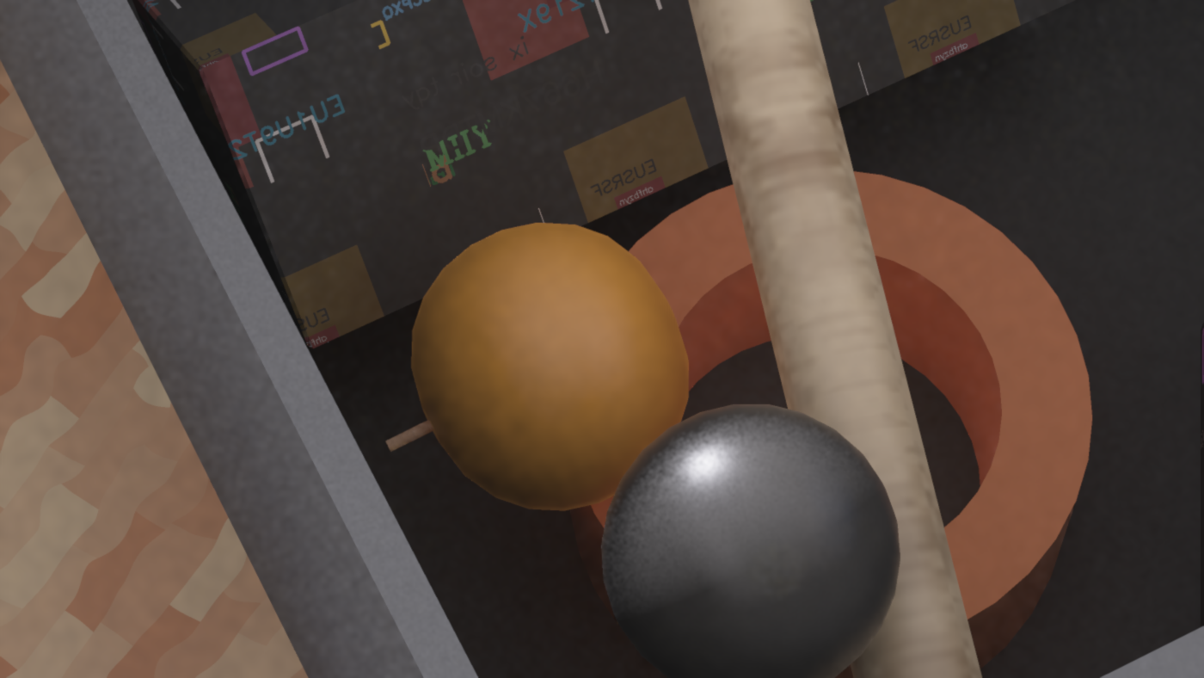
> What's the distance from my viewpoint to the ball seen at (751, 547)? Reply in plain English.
The distance between the lens and the ball seen at (751, 547) is 25.7 inches.
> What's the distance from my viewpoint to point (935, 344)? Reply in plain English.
The distance between the lens and point (935, 344) is 32.5 inches.
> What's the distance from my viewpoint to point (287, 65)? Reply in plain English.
The distance between the lens and point (287, 65) is 30.3 inches.
